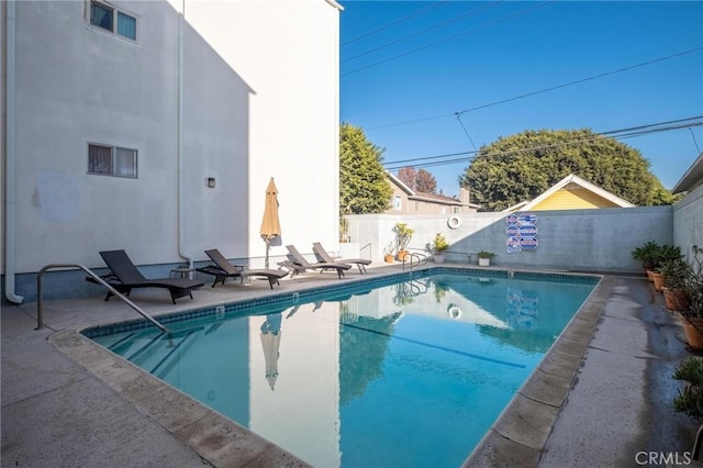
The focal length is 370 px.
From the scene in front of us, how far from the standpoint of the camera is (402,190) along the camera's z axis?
26297mm

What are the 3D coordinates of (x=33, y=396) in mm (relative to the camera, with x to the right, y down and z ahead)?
(-2601, 1325, 3021)

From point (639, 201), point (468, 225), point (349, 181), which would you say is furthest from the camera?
point (639, 201)

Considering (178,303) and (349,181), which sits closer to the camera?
(178,303)

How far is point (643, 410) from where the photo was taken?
2828mm

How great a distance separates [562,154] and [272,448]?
30.9m

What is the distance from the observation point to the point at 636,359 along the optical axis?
13.0 ft

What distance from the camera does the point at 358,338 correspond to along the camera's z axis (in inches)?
233

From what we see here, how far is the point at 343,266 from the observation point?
1070cm

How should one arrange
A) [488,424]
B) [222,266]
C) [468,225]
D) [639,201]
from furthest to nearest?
[639,201] → [468,225] → [222,266] → [488,424]

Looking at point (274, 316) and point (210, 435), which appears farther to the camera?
point (274, 316)

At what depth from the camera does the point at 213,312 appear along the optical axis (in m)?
6.72

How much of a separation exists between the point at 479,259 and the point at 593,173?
1904 cm

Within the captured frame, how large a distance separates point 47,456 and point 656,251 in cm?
1348

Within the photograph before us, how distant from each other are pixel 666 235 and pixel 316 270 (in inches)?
435

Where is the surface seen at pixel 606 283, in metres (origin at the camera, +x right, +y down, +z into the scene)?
(6.58, 1.29, 9.52)

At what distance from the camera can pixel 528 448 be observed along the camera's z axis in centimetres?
237

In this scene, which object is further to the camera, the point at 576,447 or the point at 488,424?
the point at 488,424

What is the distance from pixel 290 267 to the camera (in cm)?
1107

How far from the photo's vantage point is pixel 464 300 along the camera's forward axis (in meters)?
9.15

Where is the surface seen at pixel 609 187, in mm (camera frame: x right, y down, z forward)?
(18895, -3425, 27094)

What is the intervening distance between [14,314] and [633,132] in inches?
803

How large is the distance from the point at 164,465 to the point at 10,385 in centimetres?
214
